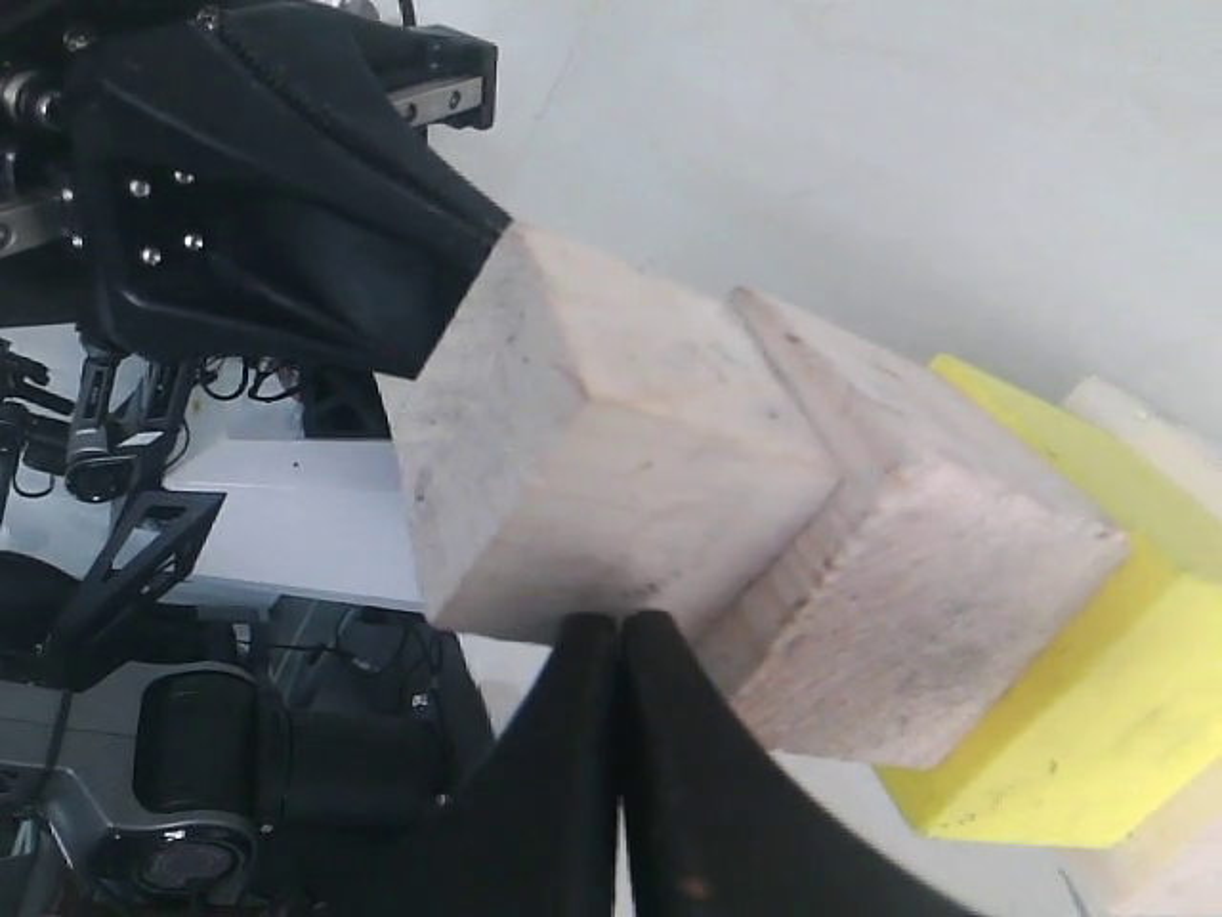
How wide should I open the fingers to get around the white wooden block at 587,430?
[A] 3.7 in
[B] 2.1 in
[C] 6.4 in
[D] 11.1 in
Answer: [B] 2.1 in
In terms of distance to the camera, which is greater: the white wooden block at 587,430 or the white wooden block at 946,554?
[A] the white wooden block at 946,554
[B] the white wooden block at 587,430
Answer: [A] the white wooden block at 946,554
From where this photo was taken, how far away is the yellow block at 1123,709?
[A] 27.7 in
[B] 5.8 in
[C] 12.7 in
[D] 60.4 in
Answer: [B] 5.8 in
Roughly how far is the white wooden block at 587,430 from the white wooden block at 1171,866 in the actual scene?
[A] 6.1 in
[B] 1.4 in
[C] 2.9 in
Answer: [A] 6.1 in
